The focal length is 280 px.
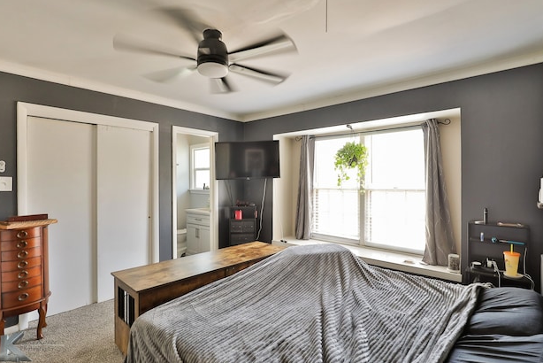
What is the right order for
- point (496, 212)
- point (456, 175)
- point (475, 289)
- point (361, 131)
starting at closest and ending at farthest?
point (475, 289)
point (496, 212)
point (456, 175)
point (361, 131)

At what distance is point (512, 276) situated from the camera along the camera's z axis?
7.74ft

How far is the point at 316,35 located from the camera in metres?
2.12

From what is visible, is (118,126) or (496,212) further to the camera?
(118,126)

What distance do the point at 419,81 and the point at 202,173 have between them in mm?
4006

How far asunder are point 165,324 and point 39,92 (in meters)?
2.71

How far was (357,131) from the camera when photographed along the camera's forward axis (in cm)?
397

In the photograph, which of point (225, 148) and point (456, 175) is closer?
point (456, 175)

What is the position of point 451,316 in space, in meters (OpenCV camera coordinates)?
(1.05, 0.79, 1.65)

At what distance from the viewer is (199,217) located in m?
4.82

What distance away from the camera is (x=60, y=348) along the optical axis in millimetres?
2378

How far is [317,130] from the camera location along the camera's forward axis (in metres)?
4.05

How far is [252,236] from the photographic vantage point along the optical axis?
14.2 ft

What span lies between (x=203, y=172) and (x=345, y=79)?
3.40 metres

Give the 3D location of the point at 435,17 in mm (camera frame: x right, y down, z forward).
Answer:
(1096, -1096, 1870)

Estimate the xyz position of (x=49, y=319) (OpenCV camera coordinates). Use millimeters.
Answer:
(-2248, 1390, 2873)

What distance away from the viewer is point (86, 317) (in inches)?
114

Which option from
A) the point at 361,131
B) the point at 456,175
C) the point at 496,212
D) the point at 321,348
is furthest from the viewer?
the point at 361,131

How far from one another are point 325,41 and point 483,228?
2265 mm

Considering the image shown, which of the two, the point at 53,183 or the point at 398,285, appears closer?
the point at 398,285

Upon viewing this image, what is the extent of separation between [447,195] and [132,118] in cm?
387

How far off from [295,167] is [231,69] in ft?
9.24

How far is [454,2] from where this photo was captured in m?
1.71
